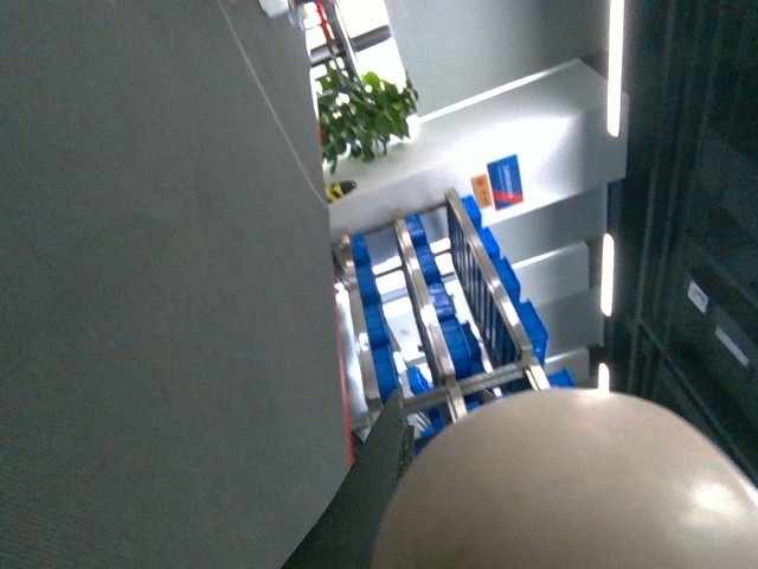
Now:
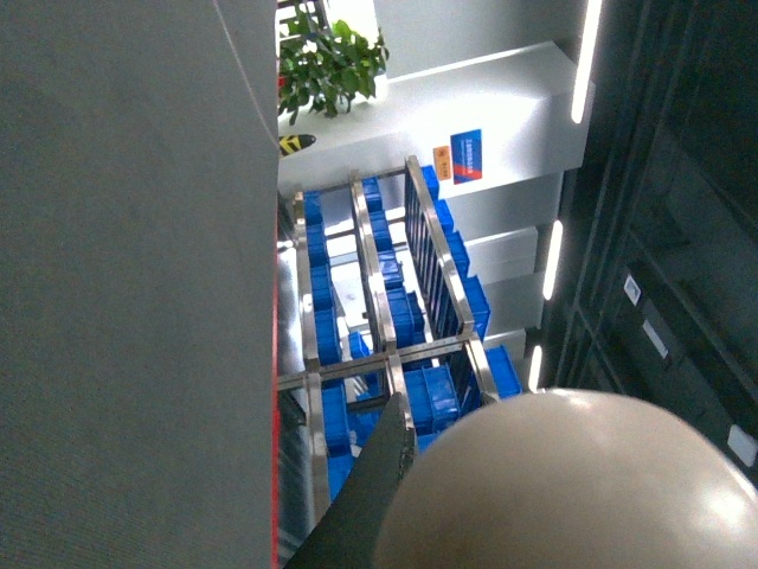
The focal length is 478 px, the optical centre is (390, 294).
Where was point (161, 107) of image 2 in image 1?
[233, 200]
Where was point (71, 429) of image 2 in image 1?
[200, 492]
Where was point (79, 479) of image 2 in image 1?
[210, 534]
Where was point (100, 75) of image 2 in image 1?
[188, 187]
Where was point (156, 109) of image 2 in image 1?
[230, 203]
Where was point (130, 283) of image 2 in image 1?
[228, 361]
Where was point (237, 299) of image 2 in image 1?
[309, 357]
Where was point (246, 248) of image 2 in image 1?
[311, 308]
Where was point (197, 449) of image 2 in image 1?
[292, 501]
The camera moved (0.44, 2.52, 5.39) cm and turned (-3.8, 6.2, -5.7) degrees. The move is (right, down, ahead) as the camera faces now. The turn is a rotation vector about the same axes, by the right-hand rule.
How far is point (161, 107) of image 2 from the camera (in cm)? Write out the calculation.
In image 1: (233, 200)
Lens distortion: small
Corrected for the turn = (233, 200) rotated by (3.8, -6.2, 5.7) degrees = (183, 143)
Parallax in y = 143 - 107 = 36 px
Pixels from centre = 143 - 294 = -151 px
Depth = (focal length * move down - pixels from centre * move ahead) / parallax = (478 * 2.52 - (-151) * 5.39) / 36 = (1204.56 - (-813.89)) / 36 = 2018.45 / 36 = 56.1 cm
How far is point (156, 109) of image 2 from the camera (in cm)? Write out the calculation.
In image 1: (230, 203)
Lens distortion: small
Corrected for the turn = (230, 203) rotated by (3.8, -6.2, 5.7) degrees = (179, 146)
Parallax in y = 146 - 109 = 37 px
Pixels from centre = 146 - 294 = -148 px
Depth = (focal length * move down - pixels from centre * move ahead) / parallax = (478 * 2.52 - (-148) * 5.39) / 37 = (1204.56 - (-797.72)) / 37 = 2002.28 / 37 = 54.1 cm
